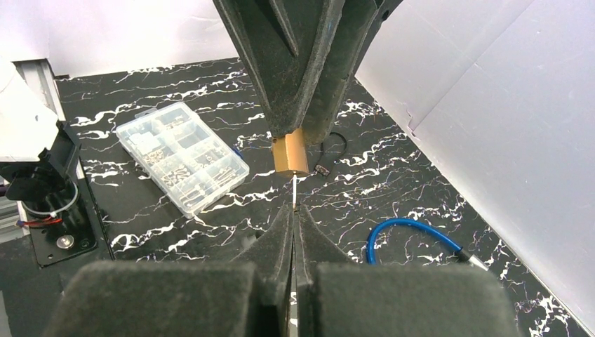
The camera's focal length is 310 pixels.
### What distance separates point (102, 293) from the camera (cm)?
3.2 cm

### Assess if point (37, 31) is at a larger distance from the camera than point (288, 30).
yep

### Camera distance of point (177, 141) (cm)?
53.7 cm

### How long would a straight line from point (177, 141) to point (210, 232) be (cm)?
17.2 cm

### From the camera, how far is point (210, 232) (cm)?
50.0 cm

